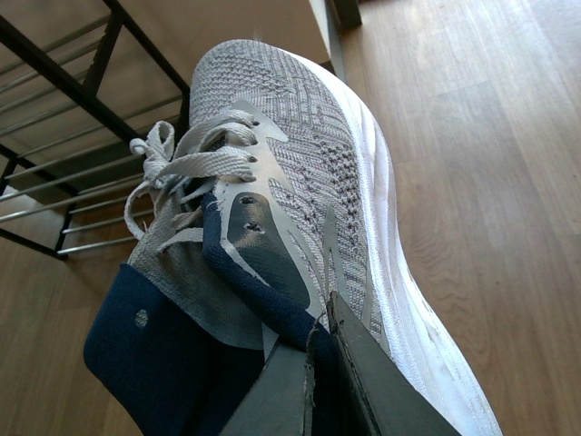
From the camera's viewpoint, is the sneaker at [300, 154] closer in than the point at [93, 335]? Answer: nope
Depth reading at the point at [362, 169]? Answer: 5.8 inches from the camera.
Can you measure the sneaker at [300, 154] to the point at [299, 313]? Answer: They're about 2.9 inches apart.
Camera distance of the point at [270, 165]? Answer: It's about 4.9 inches away.
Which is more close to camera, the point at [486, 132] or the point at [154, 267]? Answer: That's the point at [154, 267].
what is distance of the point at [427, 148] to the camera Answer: Roughly 26.3 inches.
